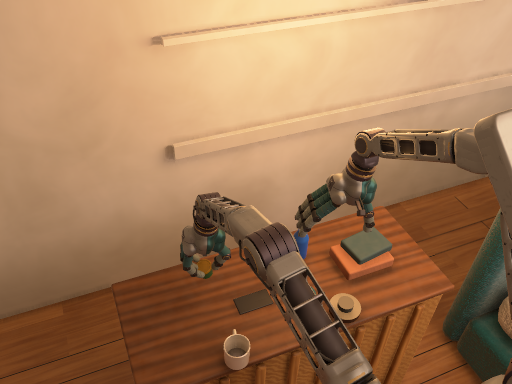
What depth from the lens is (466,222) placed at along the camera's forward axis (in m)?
3.436

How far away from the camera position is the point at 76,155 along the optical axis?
2267mm

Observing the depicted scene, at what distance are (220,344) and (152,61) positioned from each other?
123.9cm

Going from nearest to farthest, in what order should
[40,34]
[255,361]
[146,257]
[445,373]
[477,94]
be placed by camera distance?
[255,361]
[40,34]
[445,373]
[146,257]
[477,94]

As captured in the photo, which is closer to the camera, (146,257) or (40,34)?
(40,34)

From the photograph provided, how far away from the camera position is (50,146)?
86.06 inches

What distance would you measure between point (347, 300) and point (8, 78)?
1.598 meters

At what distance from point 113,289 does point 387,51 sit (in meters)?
1.868

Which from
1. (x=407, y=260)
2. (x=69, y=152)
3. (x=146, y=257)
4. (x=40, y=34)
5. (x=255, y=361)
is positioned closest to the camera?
(x=255, y=361)

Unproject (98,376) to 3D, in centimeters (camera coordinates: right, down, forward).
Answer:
(-81.7, 95.7, 249.2)

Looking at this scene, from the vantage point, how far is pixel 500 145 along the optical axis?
1.847ft

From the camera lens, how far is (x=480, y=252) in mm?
2281

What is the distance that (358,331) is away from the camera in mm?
1841

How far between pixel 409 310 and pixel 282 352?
0.593 m

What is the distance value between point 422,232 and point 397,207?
0.278 m

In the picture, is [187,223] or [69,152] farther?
[187,223]

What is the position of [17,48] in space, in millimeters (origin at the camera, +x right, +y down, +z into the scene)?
(-930, -559, 1872)

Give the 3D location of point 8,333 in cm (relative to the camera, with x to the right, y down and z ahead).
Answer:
(-137.3, 78.5, 266.4)

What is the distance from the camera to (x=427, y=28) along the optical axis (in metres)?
2.628

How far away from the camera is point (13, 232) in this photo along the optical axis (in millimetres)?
2398

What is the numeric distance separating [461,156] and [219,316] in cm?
108.2

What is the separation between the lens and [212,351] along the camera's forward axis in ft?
5.529
